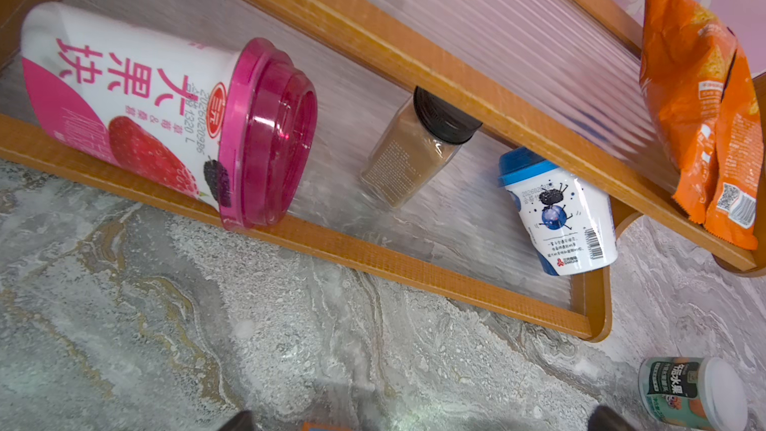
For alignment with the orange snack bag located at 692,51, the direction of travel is right.
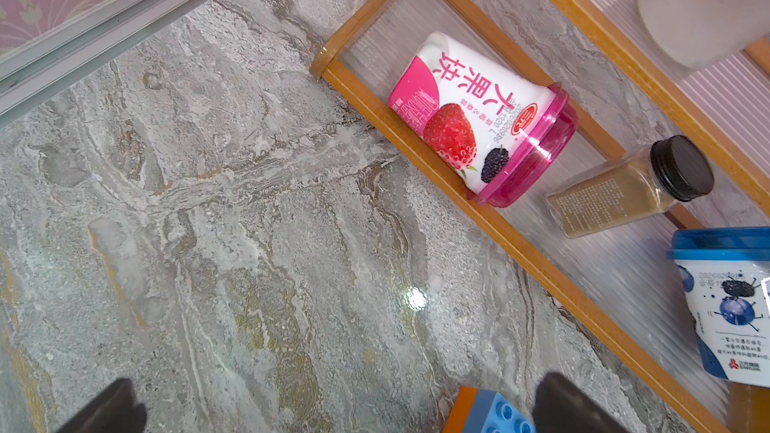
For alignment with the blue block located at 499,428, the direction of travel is right.
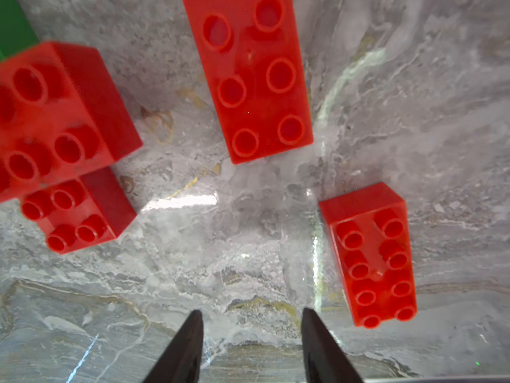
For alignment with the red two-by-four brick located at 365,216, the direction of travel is right.
